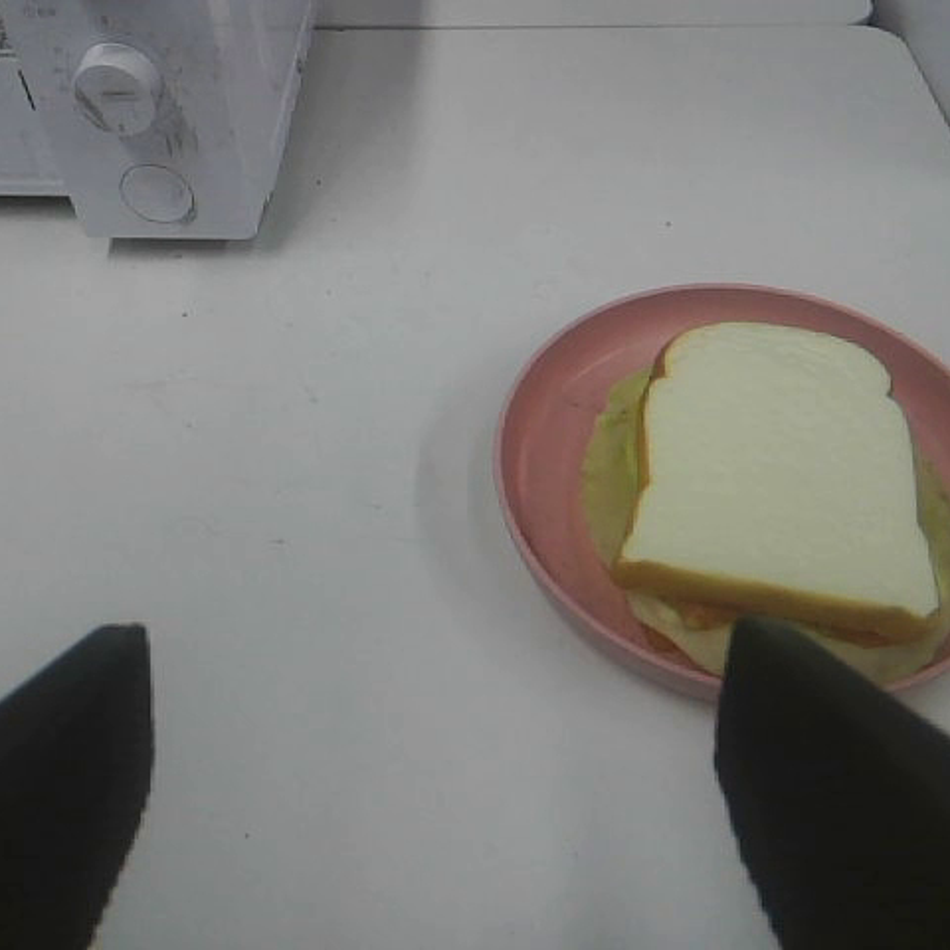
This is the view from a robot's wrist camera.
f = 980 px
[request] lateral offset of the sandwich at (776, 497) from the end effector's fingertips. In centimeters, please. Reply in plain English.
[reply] For the fingers to line up with the sandwich at (776, 497), the hand should shift 13.0 cm right.
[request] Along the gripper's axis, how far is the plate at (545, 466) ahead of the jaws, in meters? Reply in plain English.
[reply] The along-axis distance from the fingertips to the plate at (545, 466) works out to 0.296 m.
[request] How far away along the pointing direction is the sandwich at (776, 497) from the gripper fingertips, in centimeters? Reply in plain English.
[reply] The fingertips would come level with the sandwich at (776, 497) after a forward move of 22.7 cm.
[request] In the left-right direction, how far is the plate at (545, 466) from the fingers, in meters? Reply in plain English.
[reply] The side offset from the fingertips to the plate at (545, 466) works out to 0.054 m right.
